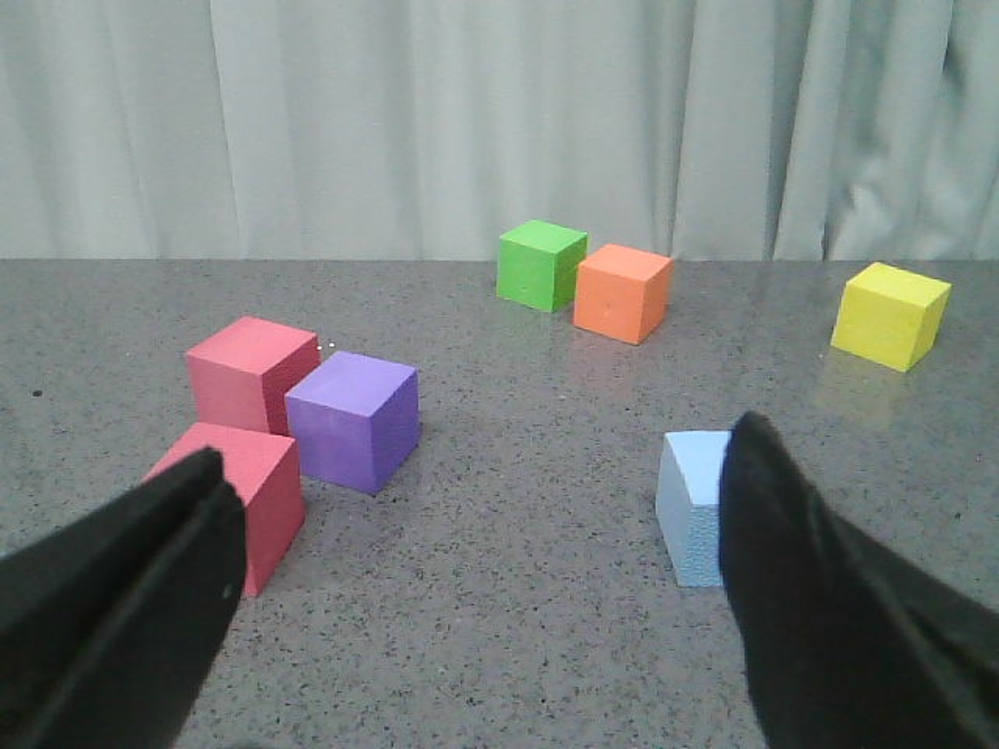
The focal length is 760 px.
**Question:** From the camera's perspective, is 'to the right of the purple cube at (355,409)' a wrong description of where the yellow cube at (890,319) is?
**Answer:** No

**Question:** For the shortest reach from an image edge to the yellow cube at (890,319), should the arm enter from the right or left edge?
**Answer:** Right

